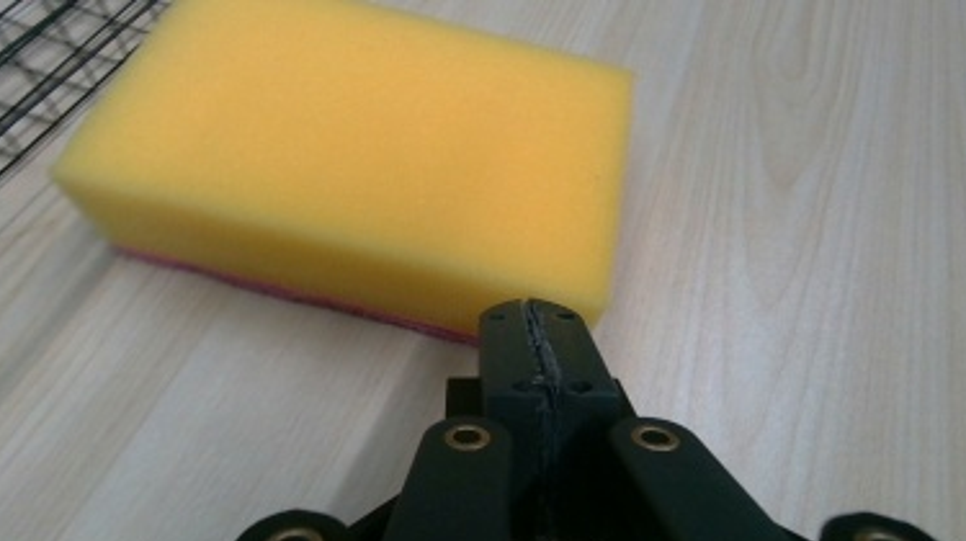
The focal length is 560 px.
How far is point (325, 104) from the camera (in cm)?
12.3
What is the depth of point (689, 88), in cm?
18.1
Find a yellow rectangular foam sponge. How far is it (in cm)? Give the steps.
Pixel: (338, 150)
Edges: (107, 94), (617, 222)
Size in pixels = sqrt((617 - 107)^2 + (222 - 94)^2) = 526 px
Real size: about 11.2 cm
Depth = focal length * real size / size in pixels = 560 * 11.2 / 526 = 11.9 cm
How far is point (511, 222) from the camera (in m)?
0.117
